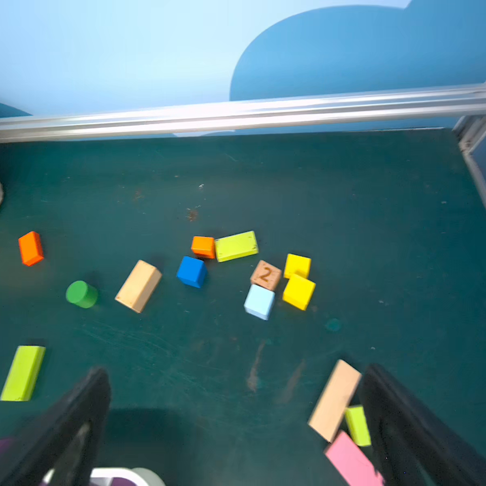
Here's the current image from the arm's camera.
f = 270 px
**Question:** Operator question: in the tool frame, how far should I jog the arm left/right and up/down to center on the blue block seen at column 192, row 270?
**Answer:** Left by 52mm, down by 128mm

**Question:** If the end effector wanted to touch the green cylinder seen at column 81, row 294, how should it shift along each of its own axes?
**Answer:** Left by 210mm, down by 159mm, forward by 243mm

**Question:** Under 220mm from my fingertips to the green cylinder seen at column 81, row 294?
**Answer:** No

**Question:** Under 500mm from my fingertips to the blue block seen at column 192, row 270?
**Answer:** Yes

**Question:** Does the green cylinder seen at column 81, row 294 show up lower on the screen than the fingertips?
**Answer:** No

